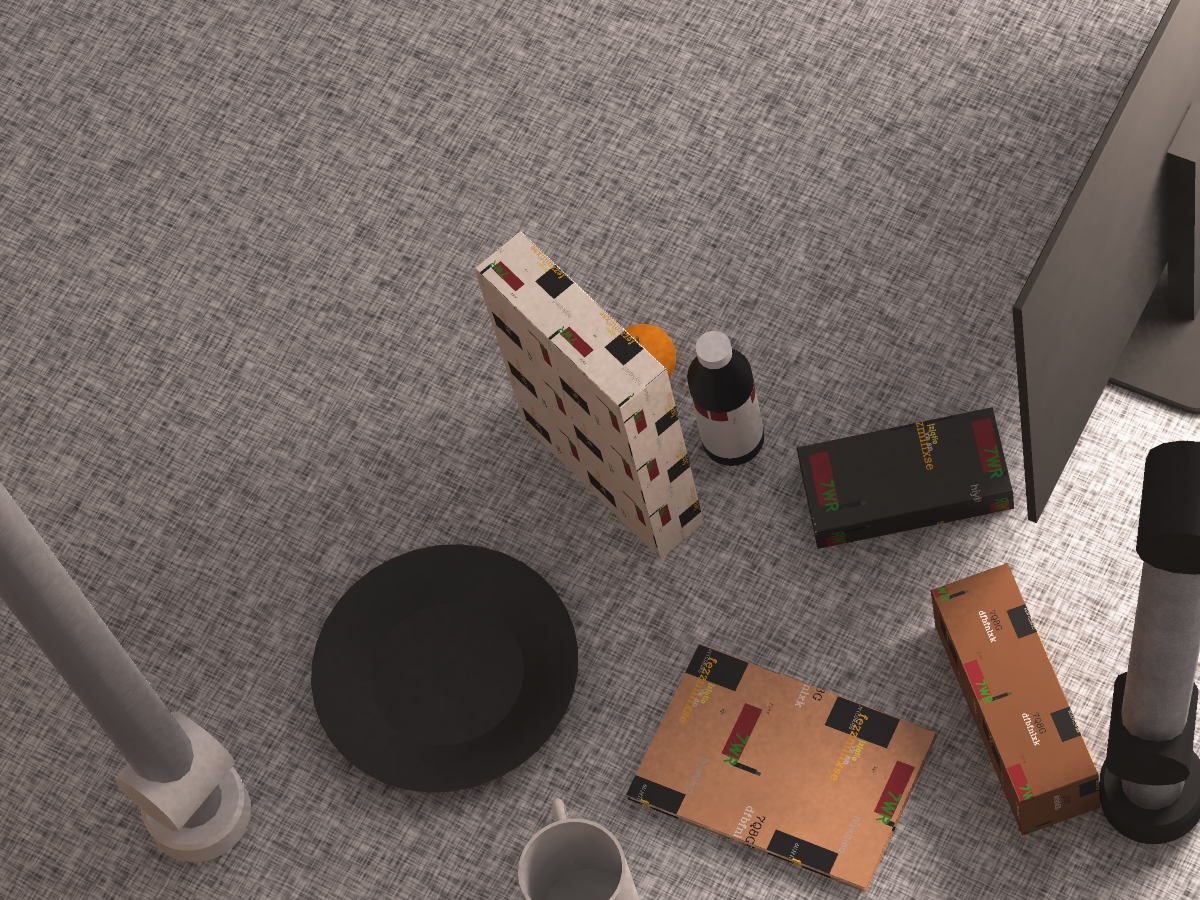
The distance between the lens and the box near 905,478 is 3.38m.
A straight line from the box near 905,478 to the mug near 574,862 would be 0.44m long.
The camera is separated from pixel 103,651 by 3.08m.
